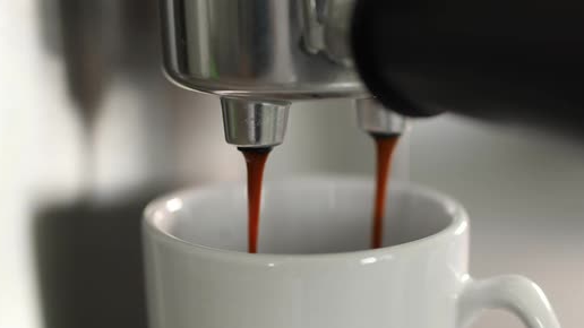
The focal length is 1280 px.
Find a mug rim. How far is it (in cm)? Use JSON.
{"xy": [269, 259], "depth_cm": 24.0}
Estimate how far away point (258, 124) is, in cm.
23.7
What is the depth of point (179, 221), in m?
0.279
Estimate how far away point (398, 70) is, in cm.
19.2
